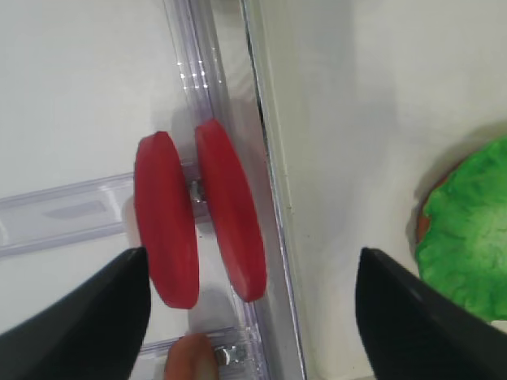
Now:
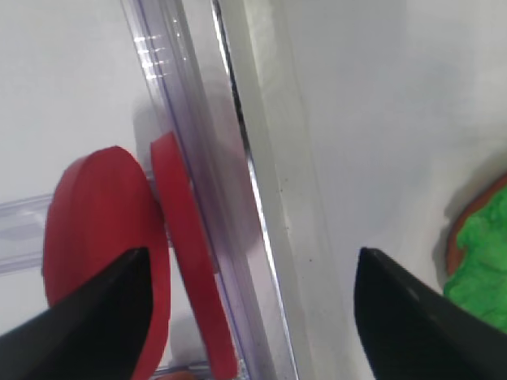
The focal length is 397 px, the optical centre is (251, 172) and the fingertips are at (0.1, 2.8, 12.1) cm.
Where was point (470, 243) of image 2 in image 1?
[433, 213]
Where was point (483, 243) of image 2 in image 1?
[443, 213]
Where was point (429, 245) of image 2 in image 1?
[402, 224]
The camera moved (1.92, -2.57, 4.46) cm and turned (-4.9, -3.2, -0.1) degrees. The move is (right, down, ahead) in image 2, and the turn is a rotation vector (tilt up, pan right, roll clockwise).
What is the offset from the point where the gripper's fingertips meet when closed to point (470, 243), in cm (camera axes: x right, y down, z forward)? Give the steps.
Same point in image 1: (433, 213)
Lens distortion: small
Corrected for the turn = (433, 213) rotated by (4.9, 3.2, 0.1) degrees = (459, 180)
Disparity in y = 180 − 243 = -63 px
Pixels from centre = 180 − 172 = 8 px
Depth = (focal length × move down − pixels from centre × move ahead) / disparity = (397 × (-2.57) − 8 × 4.46) / (-63) = (-1020.29 − 35.68) / (-63) = -1055.97 / (-63) = 16.8 cm
Right of the camera = (x − centre x) × depth / focal length = (470 − 251) × 16.8 / 397 = 9.3 cm
Down from the camera = (y − centre y) × depth / focal length = (243 − 172) × 16.8 / 397 = 3.0 cm
Offset = (right, down, depth) − fingertips = (9.3, 3.0, 16.8) − (0.1, 2.8, 12.1) = (9.2, 0.2, 4.7) cm
Between the fingers? no
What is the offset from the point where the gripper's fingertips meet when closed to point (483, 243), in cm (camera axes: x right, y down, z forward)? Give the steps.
Same point in image 1: (443, 213)
Lens distortion: small
Corrected for the turn = (443, 213) rotated by (4.9, 3.2, 0.1) degrees = (470, 180)
Disparity in y = 180 − 243 = -63 px
Pixels from centre = 180 − 172 = 8 px
Depth = (focal length × move down − pixels from centre × move ahead) / disparity = (397 × (-2.57) − 8 × 4.46) / (-63) = (-1020.29 − 35.68) / (-63) = -1055.97 / (-63) = 16.8 cm
Right of the camera = (x − centre x) × depth / focal length = (483 − 251) × 16.8 / 397 = 9.8 cm
Down from the camera = (y − centre y) × depth / focal length = (243 − 172) × 16.8 / 397 = 3.0 cm
Offset = (right, down, depth) − fingertips = (9.8, 3.0, 16.8) − (0.1, 2.8, 12.1) = (9.7, 0.2, 4.7) cm
Between the fingers? no
